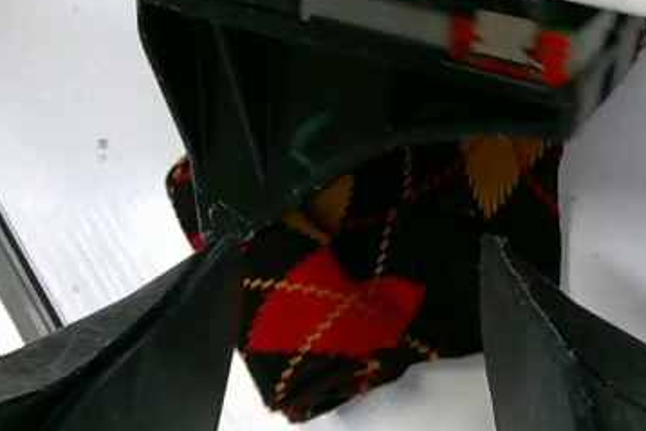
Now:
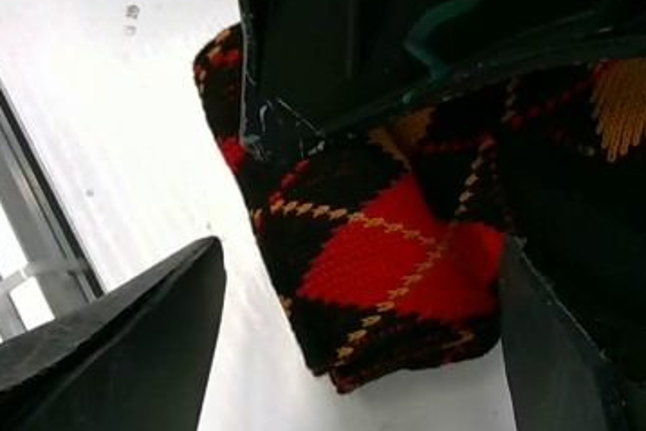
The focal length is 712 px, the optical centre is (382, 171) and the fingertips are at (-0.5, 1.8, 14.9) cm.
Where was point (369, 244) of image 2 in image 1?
[291, 304]
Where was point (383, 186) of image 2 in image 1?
[300, 259]
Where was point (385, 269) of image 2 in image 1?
[305, 321]
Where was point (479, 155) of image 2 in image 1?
[388, 225]
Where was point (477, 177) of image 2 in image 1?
[388, 242]
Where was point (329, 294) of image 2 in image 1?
[266, 345]
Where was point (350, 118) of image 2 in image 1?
[269, 209]
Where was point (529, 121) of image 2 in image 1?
[423, 195]
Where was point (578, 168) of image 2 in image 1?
[464, 226]
